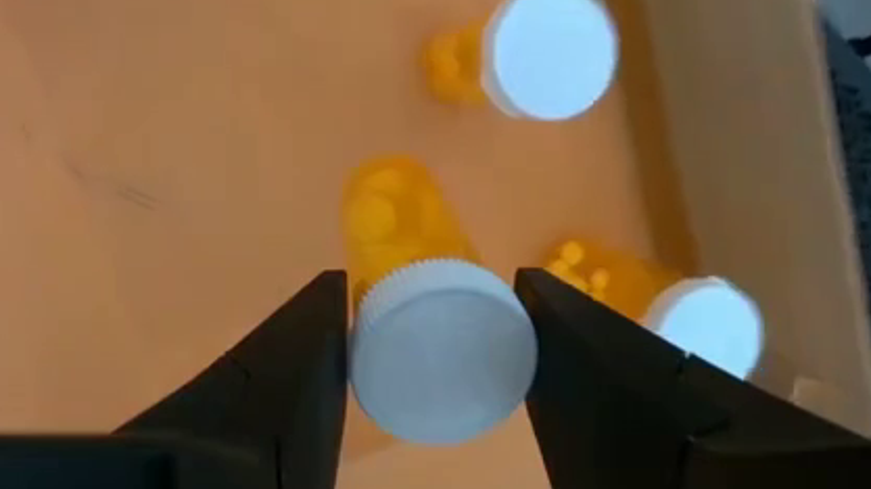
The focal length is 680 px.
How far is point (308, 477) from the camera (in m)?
0.072
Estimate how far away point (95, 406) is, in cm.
18.5
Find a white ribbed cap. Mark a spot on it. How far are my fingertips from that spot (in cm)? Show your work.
Where the fingertips would meet: pixel (427, 294), depth ≈ 10.9 cm
White ribbed cap: pixel (704, 318), depth ≈ 14.5 cm
Forward = object depth - fingertip depth = 14.5 - 10.9 = 3.6 cm
Right of the fingertips ≈ 6.3 cm
Down from the fingertips ≈ 1.1 cm
Straight-line distance = sqrt(forward^2 + right^2 + down^2) = sqrt(3.6^2 + 6.3^2 + 1.1^2) = 7.3 cm
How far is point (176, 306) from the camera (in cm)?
18.6
